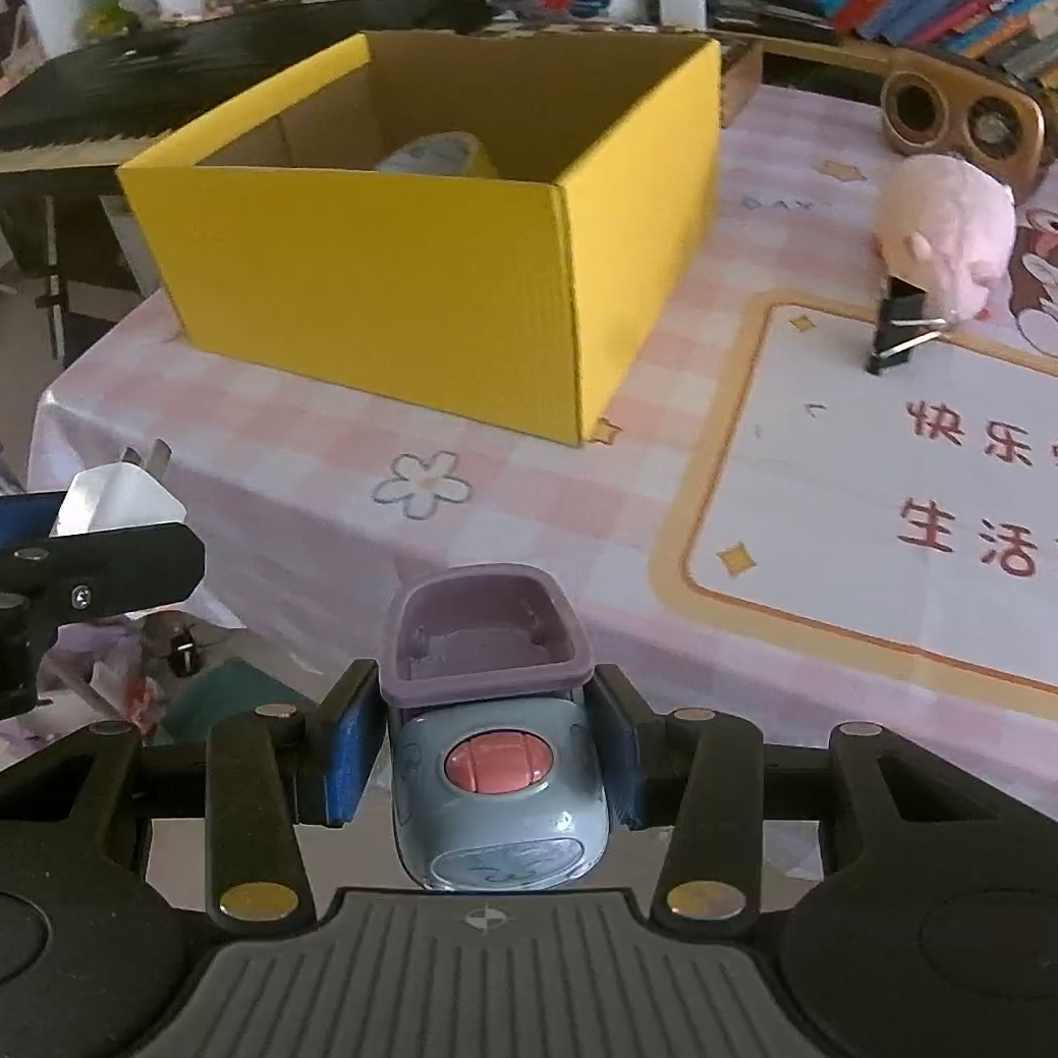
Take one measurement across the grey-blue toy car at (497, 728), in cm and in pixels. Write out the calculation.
Real size ≈ 3.0 cm
Endpoints: (391, 739), (585, 719)
Size in the image = √((585 − 391)² + (739 − 719)²) = 195 px
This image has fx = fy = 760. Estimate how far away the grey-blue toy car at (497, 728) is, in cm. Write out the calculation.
Distance from the camera = focal length × real size / size in the image = 760 × 3.0 / 195 = 11.7 cm
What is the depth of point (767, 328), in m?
0.35
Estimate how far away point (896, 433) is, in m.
0.29
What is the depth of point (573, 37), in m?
0.37
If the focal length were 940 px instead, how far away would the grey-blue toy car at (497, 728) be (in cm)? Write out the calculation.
Distance from the camera = focal length × real size / size in the image = 940 × 3.0 / 195 = 14.5 cm
